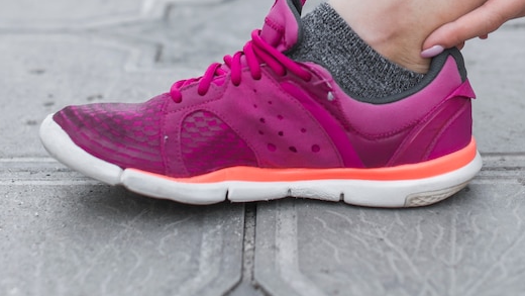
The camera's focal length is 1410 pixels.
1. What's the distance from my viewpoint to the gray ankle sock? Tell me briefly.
About 34.5 inches from the camera.
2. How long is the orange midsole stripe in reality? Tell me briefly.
8.2 inches, roughly.
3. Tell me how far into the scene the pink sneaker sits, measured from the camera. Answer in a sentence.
It's 34.1 inches away.
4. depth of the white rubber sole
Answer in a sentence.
It's 34.3 inches away.
